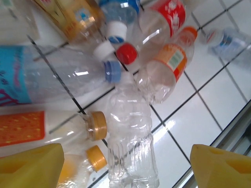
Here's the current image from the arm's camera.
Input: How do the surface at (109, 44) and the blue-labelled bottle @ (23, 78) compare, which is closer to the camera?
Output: the blue-labelled bottle @ (23, 78)
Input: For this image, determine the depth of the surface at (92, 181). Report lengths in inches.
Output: 9.1 inches
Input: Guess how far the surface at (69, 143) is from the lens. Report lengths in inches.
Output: 7.7 inches
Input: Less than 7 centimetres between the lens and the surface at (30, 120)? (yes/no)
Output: no
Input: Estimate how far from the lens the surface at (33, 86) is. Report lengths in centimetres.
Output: 16.7 centimetres
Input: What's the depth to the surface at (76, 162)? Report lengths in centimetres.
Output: 20.0 centimetres
